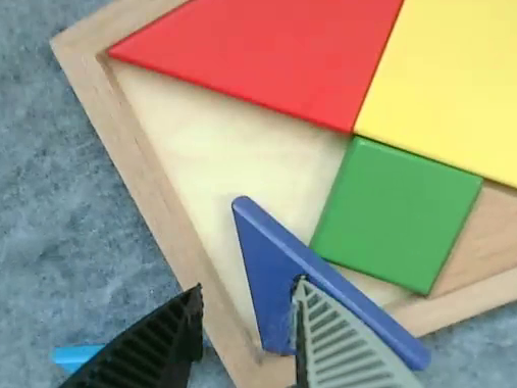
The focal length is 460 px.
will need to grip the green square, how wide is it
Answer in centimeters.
3.5

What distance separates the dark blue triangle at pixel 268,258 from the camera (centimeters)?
13.0

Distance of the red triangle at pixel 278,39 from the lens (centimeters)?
11.7

